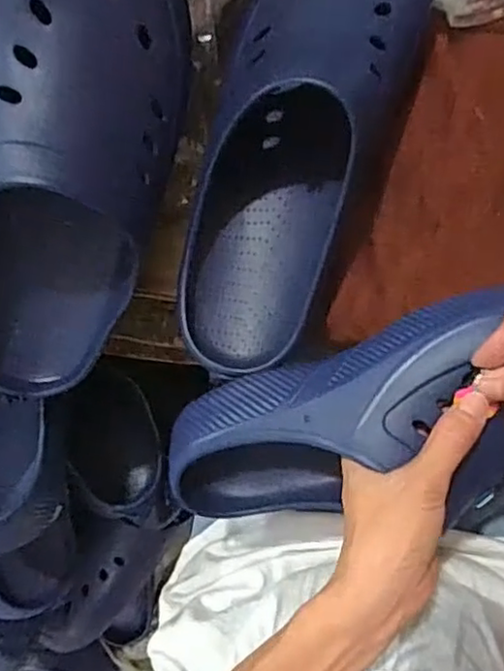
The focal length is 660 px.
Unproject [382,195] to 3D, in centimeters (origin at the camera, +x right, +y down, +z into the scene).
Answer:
(9.0, -9.6, 44.8)

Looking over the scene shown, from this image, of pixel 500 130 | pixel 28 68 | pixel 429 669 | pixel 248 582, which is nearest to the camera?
pixel 28 68

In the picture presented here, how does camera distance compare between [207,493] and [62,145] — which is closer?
[62,145]

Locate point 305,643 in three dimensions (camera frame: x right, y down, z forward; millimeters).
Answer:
(26, 149, 317)

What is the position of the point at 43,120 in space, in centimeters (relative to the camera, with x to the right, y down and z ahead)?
(-10.9, -11.3, 35.6)

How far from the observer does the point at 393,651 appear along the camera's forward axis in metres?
0.401

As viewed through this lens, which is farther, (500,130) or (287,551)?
(287,551)

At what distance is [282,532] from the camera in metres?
0.526

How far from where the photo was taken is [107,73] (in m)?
0.360

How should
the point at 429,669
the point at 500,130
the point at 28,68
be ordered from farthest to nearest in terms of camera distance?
the point at 500,130 > the point at 429,669 > the point at 28,68

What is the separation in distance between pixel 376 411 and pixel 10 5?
280 millimetres

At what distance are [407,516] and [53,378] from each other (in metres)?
0.261

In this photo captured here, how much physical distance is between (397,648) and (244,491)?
0.444 ft

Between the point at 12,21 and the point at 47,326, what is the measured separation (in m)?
0.191

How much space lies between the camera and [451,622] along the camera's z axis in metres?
0.417

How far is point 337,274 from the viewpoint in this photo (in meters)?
0.444

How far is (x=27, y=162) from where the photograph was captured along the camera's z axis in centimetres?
35.7

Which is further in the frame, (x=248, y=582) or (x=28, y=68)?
(x=248, y=582)

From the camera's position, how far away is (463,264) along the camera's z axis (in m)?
0.440

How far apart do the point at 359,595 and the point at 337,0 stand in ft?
1.140

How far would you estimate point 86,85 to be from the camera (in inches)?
14.11

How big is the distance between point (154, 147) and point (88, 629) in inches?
24.64

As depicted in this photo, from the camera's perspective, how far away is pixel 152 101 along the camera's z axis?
38.0 cm
